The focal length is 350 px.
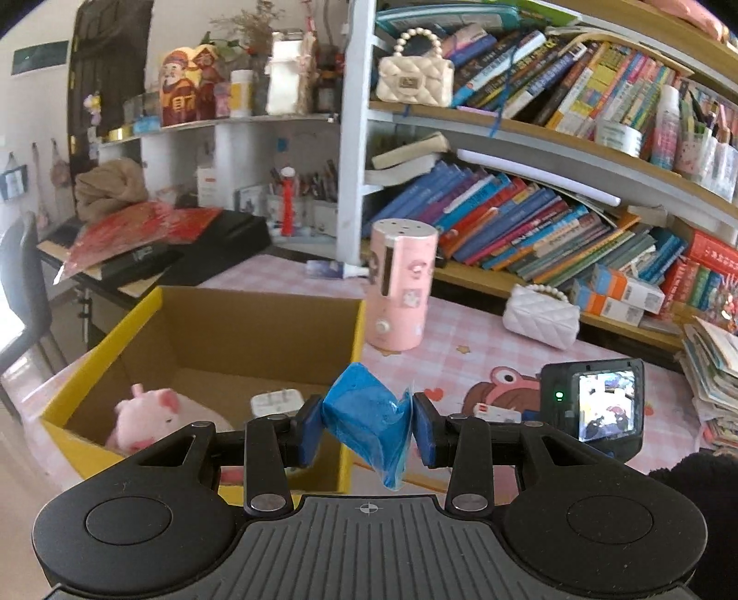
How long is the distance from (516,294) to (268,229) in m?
0.58

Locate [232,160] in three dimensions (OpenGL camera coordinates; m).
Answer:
(-0.364, 0.413, -0.788)

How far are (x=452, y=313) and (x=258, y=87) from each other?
692mm

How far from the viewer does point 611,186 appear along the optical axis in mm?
533

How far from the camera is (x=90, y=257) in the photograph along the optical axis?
0.61 meters

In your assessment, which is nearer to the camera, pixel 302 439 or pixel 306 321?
pixel 302 439

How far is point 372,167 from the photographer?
24.16 inches

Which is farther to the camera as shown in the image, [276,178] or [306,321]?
[276,178]

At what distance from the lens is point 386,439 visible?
113 mm

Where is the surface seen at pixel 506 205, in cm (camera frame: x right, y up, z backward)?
(24.5, 20.5, -56.9)

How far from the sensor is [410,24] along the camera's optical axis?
0.43 metres

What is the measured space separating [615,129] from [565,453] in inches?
21.38

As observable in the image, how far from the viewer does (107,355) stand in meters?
0.24

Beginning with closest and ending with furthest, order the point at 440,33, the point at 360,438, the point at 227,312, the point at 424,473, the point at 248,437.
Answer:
the point at 248,437, the point at 360,438, the point at 424,473, the point at 227,312, the point at 440,33

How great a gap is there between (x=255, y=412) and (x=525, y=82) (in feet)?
2.04

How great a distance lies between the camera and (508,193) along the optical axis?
55.8 centimetres

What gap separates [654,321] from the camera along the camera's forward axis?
19.64 inches

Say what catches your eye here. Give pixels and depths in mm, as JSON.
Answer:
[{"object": "yellow cardboard box", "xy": [258, 333], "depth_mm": 358}]
